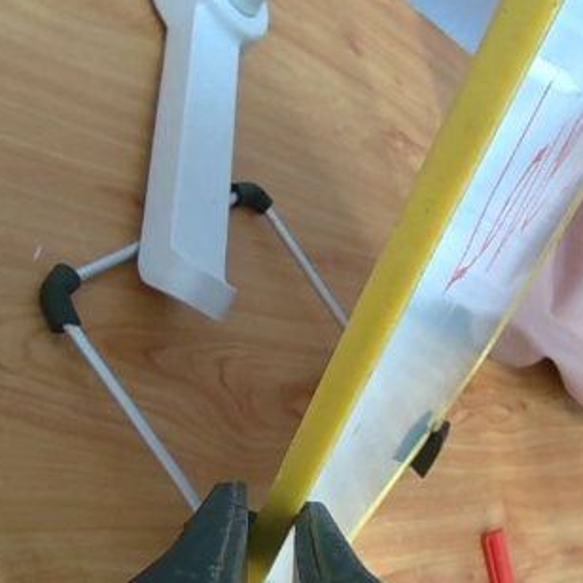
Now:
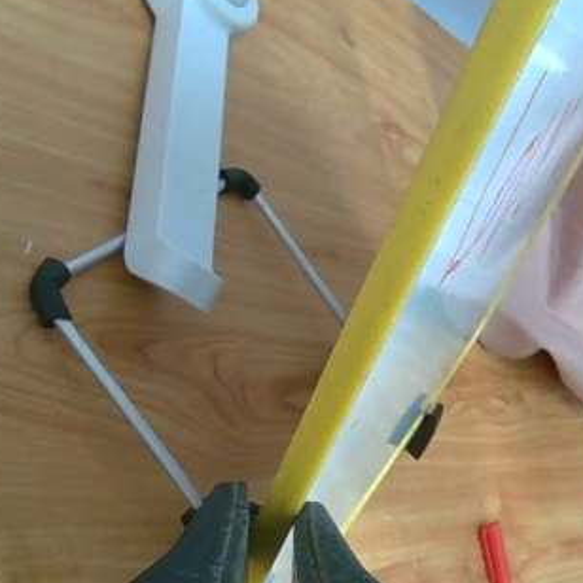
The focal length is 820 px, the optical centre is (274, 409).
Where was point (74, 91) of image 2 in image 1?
[84, 98]
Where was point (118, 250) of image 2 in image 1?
[130, 259]
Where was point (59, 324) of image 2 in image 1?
[68, 330]
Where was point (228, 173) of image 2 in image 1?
[240, 186]
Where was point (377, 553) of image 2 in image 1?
[381, 560]
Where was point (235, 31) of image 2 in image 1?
[246, 41]
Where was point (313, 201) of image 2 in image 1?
[319, 208]
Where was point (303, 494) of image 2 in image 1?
on the gripper
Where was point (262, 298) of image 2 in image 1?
[268, 304]
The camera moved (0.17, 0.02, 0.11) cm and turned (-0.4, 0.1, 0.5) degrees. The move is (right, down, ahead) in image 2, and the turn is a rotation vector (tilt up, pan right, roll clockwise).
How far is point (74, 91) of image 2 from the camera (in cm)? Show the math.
In image 1: (84, 98)
Lens distortion: small
Without the rotation = (84, 98) rotated by (0.4, -0.1, -0.5) degrees = (79, 93)
Disparity in x = 79 - 74 = 5 px, too small to triangulate
Depth by eye ≈ 32.7 cm
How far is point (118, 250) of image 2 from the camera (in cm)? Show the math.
In image 1: (130, 259)
Lens distortion: small
Without the rotation = (130, 259) rotated by (0.4, -0.1, -0.5) degrees = (127, 254)
Disparity in x = 127 - 118 = 9 px, too small to triangulate
Depth by eye ≈ 32.2 cm
